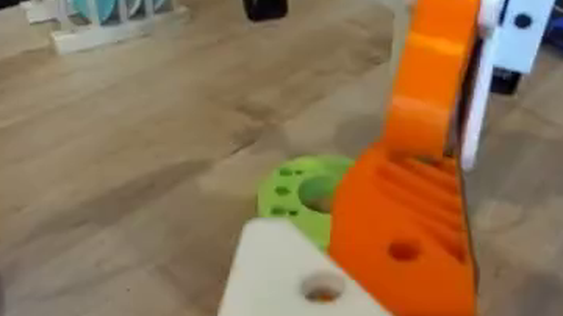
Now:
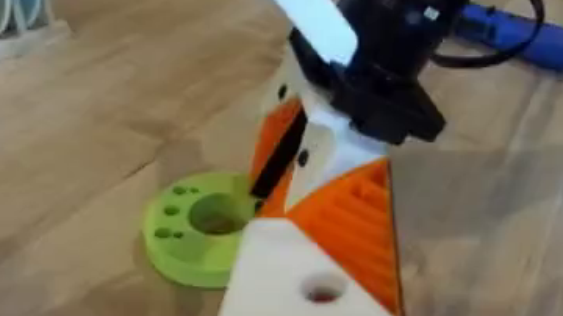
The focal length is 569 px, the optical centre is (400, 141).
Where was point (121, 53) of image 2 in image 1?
[232, 40]
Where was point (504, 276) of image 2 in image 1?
out of view
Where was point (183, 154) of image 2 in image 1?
[281, 138]
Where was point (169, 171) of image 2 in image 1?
[268, 152]
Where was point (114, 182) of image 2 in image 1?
[219, 157]
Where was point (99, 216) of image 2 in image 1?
[204, 187]
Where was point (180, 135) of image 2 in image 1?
[280, 120]
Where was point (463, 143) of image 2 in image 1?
[550, 153]
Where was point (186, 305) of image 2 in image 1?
hidden
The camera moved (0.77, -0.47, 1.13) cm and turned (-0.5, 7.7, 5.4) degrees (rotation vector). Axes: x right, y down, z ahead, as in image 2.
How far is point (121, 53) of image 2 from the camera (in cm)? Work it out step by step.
Same point in image 1: (232, 40)
Lens distortion: small
Without the rotation = (232, 40) rotated by (0.5, -7.7, -5.4) degrees = (135, 50)
Disparity in x = 135 − 121 = 14 px
Pixels from centre = 135 − 400 = -265 px
Depth = (focal length × move right − pixels from centre × move ahead) ÷ disparity = (569 × 0.77 − (-265) × 1.13) ÷ 14 = (438.13 − (-299.45)) ÷ 14 = 737.58 ÷ 14 = 52.7 cm
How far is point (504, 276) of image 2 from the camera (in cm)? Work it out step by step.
Same point in image 1: out of view, so can't triangulate
Depth by eye ≈ 38.1 cm
